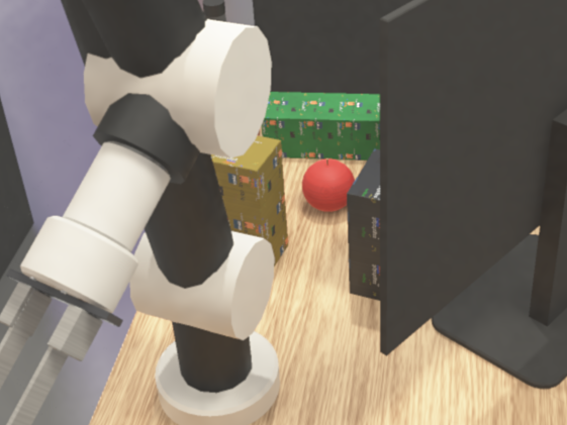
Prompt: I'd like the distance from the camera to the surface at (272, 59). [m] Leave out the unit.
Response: 1.85

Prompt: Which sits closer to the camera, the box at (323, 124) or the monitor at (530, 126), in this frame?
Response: monitor

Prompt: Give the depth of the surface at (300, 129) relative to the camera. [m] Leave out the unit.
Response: 1.41

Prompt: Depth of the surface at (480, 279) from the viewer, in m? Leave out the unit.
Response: 1.20

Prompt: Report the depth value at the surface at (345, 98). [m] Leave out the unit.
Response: 1.43

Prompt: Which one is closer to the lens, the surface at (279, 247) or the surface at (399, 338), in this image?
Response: surface at (399, 338)

